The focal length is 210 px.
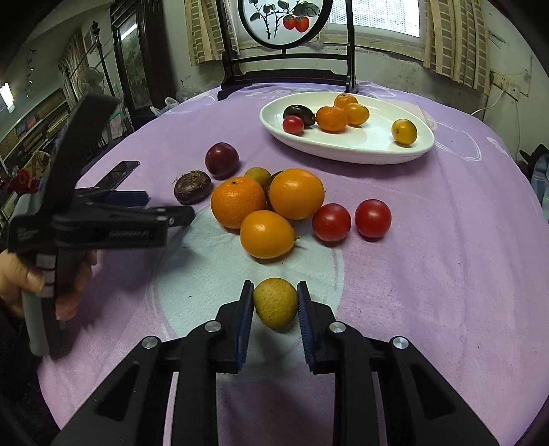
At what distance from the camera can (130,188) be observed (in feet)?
0.822

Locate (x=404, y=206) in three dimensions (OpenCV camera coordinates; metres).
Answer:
(0.124, -0.027, 0.176)

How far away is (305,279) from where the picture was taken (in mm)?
144

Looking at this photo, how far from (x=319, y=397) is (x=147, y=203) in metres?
0.257

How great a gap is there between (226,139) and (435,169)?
0.981 feet

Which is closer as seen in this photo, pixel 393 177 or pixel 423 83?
pixel 393 177

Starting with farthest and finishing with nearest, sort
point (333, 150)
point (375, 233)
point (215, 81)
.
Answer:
point (215, 81)
point (333, 150)
point (375, 233)

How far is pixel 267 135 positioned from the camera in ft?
0.929

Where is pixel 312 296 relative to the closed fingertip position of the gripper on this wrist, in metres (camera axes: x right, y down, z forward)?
(0.023, 0.005, 0.006)

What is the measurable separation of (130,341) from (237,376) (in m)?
0.089

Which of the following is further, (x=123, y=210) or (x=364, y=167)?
(x=364, y=167)

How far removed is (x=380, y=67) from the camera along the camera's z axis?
0.694 metres

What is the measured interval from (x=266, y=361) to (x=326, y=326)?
58mm

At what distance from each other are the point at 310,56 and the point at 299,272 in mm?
506

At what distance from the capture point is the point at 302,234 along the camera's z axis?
6.62 inches

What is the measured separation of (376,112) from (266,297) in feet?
1.200

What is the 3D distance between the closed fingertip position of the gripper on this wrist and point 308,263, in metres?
0.035

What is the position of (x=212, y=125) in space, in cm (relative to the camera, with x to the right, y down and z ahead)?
(-11.6, -20.1, 34.1)

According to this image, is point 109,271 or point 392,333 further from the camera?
point 109,271

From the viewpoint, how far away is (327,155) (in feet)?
0.669

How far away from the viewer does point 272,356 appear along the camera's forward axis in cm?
11.2

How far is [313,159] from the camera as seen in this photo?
0.762 feet

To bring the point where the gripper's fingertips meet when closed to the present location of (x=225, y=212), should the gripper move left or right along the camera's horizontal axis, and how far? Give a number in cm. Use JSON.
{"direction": "left", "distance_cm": 4.0}

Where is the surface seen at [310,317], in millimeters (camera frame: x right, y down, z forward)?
(15, 36, 86)

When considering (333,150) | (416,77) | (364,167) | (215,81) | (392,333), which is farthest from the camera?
(215,81)

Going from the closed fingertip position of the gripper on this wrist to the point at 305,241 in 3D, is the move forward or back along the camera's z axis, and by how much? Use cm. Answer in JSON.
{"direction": "forward", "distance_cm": 3.4}

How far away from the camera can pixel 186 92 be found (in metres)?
1.218
